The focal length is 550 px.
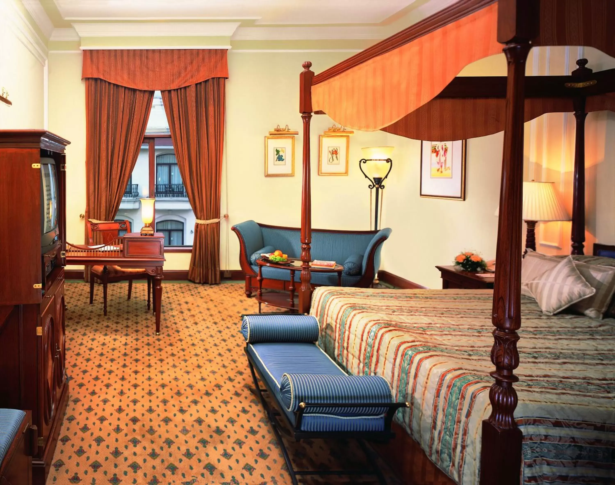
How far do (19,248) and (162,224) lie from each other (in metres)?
6.76

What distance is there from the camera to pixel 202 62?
8.68m

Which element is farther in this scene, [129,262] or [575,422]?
[129,262]

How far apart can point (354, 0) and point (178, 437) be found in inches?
239

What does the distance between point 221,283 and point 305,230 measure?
14.7ft

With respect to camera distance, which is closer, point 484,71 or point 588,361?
point 588,361

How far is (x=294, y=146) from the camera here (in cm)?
902

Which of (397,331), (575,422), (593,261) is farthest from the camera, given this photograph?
(593,261)

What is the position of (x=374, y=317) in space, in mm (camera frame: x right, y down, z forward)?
(435, 488, 3613)

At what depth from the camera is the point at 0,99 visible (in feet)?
19.3

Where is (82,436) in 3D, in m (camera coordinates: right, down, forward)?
(-1.47, 1.27, 3.63)

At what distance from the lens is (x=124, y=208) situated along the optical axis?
9.26 m

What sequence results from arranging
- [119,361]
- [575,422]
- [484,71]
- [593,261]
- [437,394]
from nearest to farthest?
[575,422] → [437,394] → [593,261] → [119,361] → [484,71]

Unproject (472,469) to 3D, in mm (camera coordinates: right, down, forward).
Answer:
(676, 927, 2270)

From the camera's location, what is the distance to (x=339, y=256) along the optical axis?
320 inches

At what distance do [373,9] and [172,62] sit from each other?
10.4 feet

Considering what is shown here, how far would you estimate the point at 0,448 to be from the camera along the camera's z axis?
208 centimetres

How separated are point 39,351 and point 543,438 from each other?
8.11ft

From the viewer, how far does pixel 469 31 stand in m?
2.35

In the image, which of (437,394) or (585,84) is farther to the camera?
(585,84)

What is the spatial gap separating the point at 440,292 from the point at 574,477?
257 centimetres

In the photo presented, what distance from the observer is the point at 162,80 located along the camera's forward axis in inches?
341

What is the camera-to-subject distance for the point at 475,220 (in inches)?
257
